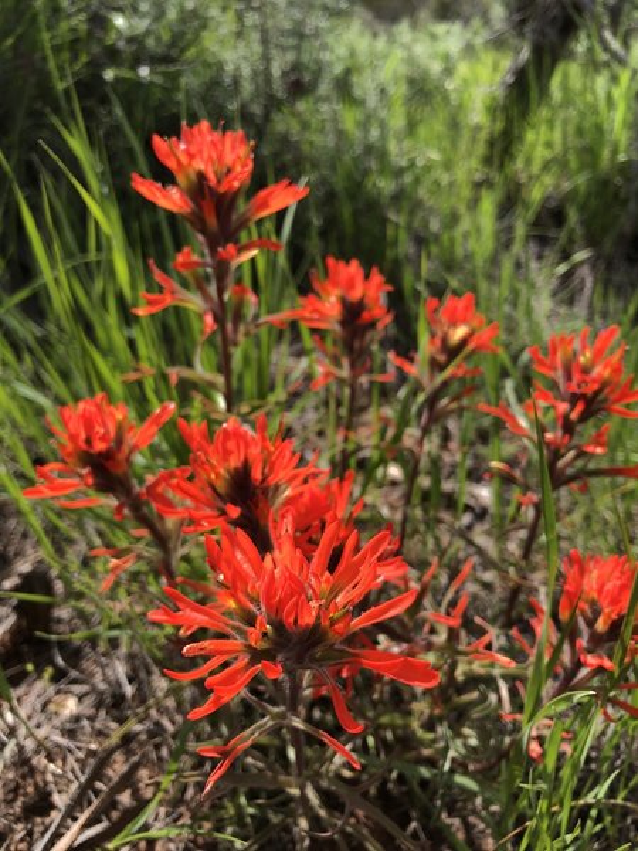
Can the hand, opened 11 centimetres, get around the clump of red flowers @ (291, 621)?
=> yes
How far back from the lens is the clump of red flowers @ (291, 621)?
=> 0.250 metres
